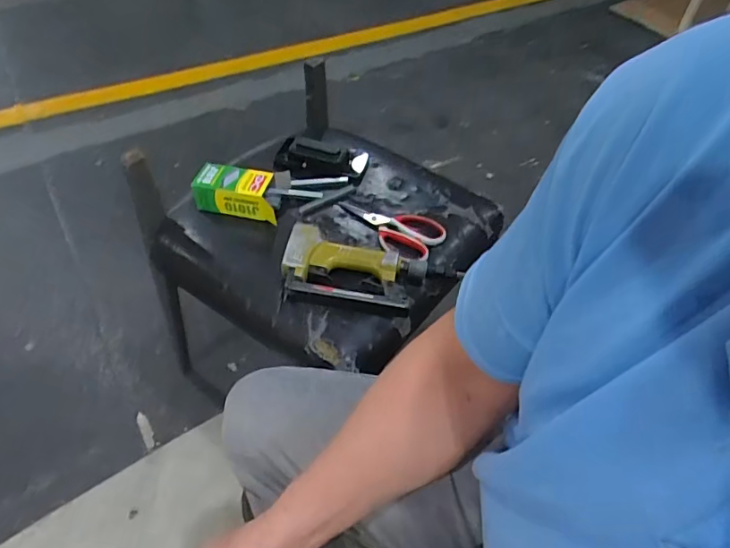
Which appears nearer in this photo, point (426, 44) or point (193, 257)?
point (193, 257)

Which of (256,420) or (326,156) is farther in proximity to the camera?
(326,156)

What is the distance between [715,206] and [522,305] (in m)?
0.14

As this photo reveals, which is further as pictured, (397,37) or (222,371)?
(397,37)

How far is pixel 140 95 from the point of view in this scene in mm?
1895

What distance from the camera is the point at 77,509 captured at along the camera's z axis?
0.97 meters

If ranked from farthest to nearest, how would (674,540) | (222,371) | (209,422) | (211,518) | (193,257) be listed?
(222,371) → (209,422) → (211,518) → (193,257) → (674,540)

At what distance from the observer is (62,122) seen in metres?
1.83

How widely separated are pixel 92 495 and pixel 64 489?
0.07 metres

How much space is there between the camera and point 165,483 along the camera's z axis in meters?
0.99

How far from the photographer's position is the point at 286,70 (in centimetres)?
215.1

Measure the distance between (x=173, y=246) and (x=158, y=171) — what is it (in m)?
1.03

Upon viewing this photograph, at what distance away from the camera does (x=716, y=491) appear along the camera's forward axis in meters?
0.21

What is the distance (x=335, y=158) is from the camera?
3.033ft

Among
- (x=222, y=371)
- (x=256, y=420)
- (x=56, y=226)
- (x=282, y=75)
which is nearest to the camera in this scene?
(x=256, y=420)

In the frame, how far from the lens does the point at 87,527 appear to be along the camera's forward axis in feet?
3.14

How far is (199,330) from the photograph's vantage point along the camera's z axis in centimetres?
121.0

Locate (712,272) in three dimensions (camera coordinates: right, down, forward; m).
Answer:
(0.145, -0.001, 0.217)

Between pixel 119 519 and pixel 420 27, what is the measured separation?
224.5 cm

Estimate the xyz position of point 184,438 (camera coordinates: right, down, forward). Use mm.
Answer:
(-362, 330, 1047)

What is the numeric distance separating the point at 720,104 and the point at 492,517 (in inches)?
12.09

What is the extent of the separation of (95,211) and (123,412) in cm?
69.6

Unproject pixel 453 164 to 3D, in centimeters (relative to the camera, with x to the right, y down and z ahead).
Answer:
(28.9, -35.9, 170.6)
